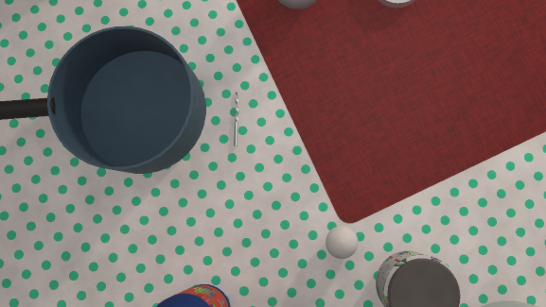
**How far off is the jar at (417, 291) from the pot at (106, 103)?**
Just about 46.3 centimeters.

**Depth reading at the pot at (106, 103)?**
The depth is 86.8 centimeters.

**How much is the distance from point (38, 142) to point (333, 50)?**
Roughly 40.1 centimeters in a straight line.

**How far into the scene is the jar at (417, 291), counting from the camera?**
67.4 centimeters, roughly.

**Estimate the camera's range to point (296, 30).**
Depth: 86.3 centimeters.

